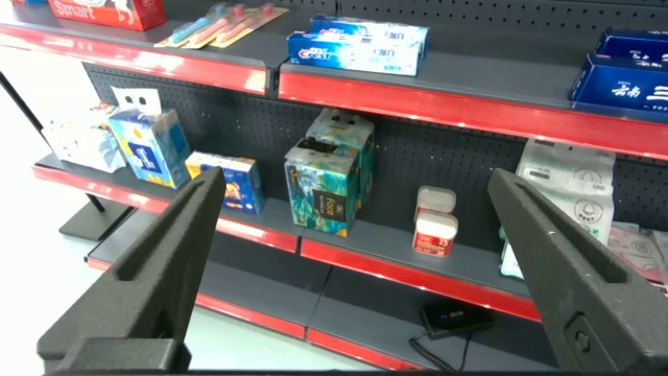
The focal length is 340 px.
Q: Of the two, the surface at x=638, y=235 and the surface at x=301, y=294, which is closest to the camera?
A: The surface at x=638, y=235 is nearer.
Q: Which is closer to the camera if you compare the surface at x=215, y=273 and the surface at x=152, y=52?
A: The surface at x=152, y=52 is closer to the camera.
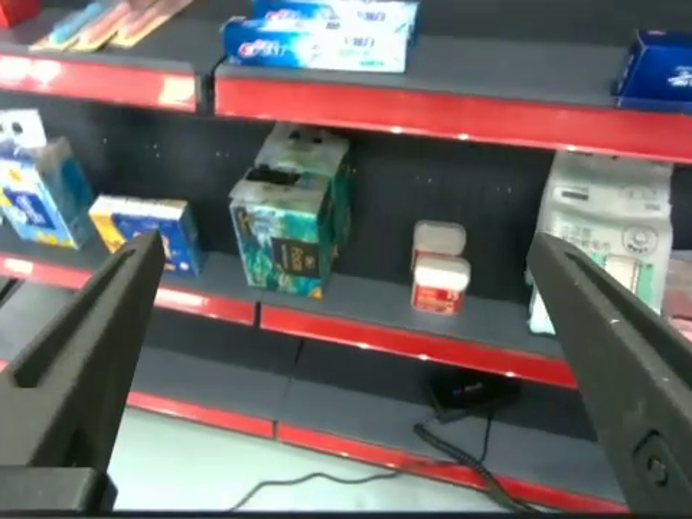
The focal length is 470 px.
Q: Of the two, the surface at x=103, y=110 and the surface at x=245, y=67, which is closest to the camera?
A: The surface at x=245, y=67 is nearer.
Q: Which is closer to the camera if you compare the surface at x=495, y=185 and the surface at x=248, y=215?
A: The surface at x=248, y=215 is closer to the camera.
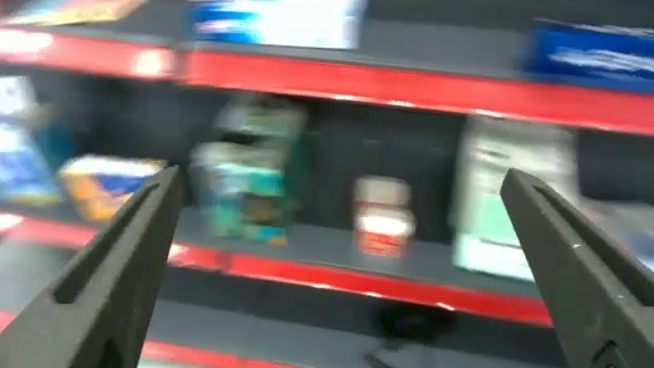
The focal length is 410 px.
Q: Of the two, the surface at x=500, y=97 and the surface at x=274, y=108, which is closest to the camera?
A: The surface at x=500, y=97 is nearer.
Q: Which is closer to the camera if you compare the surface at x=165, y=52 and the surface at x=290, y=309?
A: The surface at x=165, y=52 is closer to the camera.
